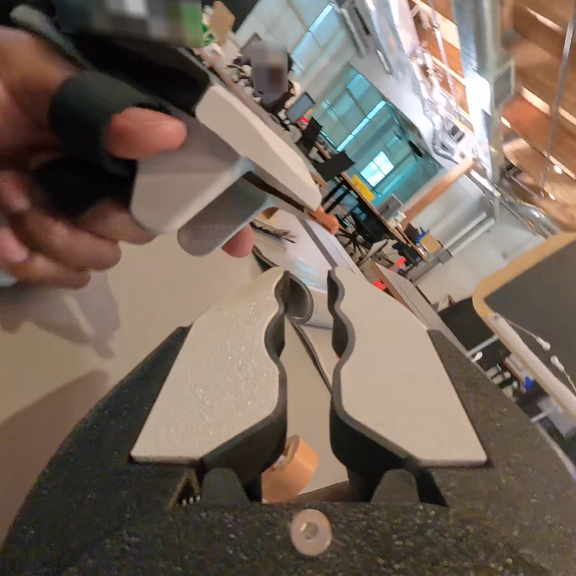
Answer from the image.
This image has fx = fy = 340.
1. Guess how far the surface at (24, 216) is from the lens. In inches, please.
5.7 in
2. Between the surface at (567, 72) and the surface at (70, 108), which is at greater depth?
the surface at (567, 72)
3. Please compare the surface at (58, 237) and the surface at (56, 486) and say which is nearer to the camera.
the surface at (56, 486)
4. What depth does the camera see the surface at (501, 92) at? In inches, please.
157.4 in
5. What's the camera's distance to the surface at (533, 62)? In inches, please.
160.1 in
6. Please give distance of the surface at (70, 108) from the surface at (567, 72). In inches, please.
220.4 in
